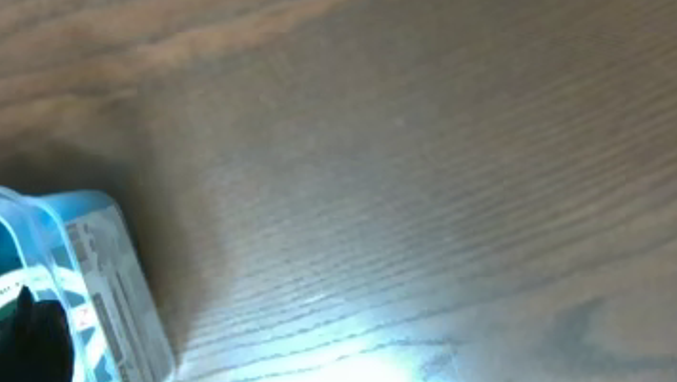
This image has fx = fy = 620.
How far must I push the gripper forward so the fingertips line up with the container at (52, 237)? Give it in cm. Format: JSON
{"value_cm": 13.8}
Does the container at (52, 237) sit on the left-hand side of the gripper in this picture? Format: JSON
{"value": true}
